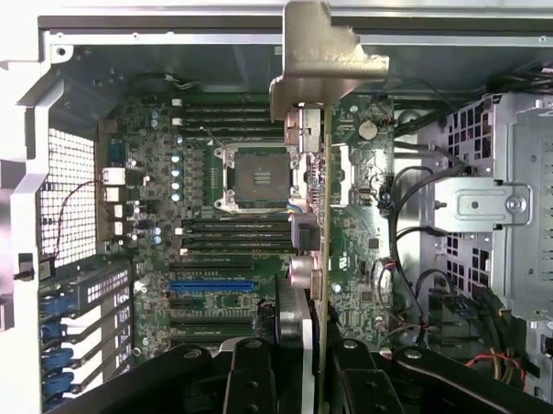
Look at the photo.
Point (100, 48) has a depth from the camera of 25.0 cm.
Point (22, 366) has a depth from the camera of 24.3 cm.
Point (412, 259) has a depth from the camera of 40.5 cm.
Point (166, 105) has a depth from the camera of 38.6 cm.
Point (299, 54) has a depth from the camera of 9.5 cm.
